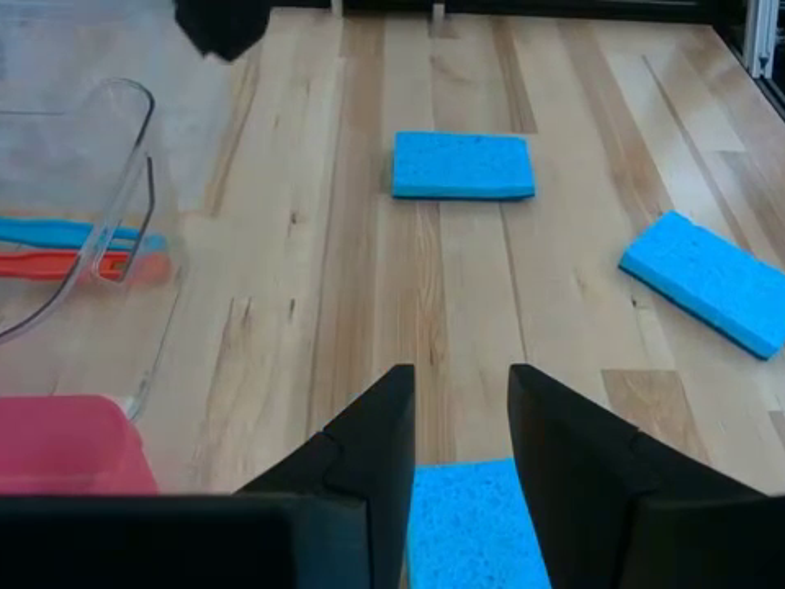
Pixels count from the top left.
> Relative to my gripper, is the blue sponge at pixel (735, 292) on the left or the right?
right
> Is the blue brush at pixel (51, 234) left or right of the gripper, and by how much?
left by 0.229 m
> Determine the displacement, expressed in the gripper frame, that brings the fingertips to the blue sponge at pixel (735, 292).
right by 0.180 m, down by 0.049 m and forward by 0.203 m
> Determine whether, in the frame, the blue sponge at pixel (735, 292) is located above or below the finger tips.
above
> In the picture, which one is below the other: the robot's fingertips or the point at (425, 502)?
the point at (425, 502)
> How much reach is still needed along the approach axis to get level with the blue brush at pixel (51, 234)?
0.210 m
